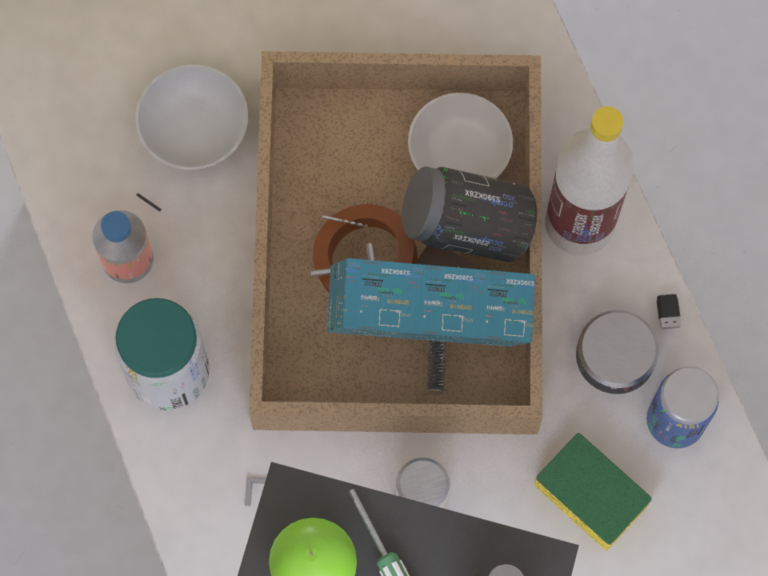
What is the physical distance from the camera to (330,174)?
2.376 m

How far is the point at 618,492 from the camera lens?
2.238 m

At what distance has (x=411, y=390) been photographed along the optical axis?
2305mm

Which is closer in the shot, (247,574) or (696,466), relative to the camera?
(247,574)

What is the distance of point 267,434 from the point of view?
229.4 centimetres

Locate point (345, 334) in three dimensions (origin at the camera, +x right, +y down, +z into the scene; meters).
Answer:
(-0.041, 0.049, 2.323)

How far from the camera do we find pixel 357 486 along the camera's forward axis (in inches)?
78.11

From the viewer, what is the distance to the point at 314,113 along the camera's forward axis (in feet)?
7.865

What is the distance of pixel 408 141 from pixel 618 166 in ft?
0.959

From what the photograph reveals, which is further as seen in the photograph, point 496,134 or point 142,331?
point 496,134

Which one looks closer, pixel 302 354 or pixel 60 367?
pixel 302 354

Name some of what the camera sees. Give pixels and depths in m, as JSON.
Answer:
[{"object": "sponge", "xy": [592, 491], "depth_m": 2.238}, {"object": "bowl", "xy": [461, 135], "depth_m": 2.385}]

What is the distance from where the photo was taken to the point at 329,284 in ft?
7.489

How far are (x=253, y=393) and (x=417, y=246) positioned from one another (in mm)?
259

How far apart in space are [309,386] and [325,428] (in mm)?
52

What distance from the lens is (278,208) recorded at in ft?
7.758

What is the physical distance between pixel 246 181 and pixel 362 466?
0.342 metres

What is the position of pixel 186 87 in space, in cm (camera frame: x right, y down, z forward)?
(-21.8, -22.1, 239.7)
